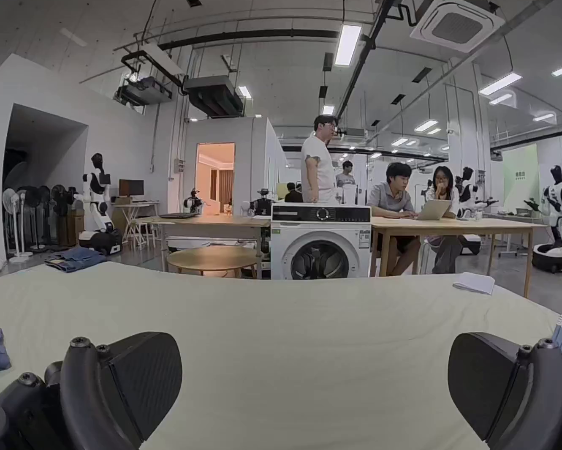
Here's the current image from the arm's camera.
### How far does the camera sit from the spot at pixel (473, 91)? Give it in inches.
~177.4 inches.

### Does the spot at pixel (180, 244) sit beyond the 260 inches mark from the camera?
No.

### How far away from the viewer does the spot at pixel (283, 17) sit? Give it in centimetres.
~313.6 centimetres.

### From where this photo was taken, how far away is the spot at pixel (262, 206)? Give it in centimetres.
~277.3 centimetres.

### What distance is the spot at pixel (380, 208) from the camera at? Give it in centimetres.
~199.4 centimetres.

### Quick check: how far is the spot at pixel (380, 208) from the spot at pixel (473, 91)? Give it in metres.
~6.244 metres.

